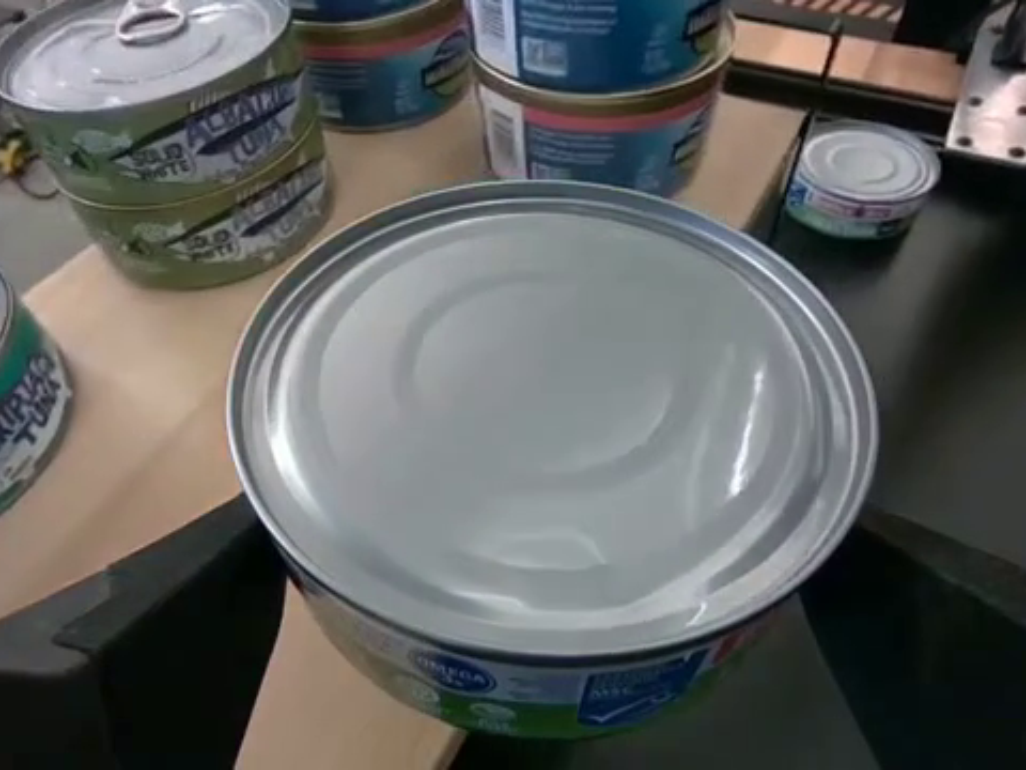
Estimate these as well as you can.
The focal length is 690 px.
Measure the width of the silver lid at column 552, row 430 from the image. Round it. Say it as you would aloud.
eight centimetres

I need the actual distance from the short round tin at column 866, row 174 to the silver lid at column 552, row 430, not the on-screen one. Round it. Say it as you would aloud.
forty-two centimetres

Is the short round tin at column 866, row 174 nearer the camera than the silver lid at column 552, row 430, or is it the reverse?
the silver lid

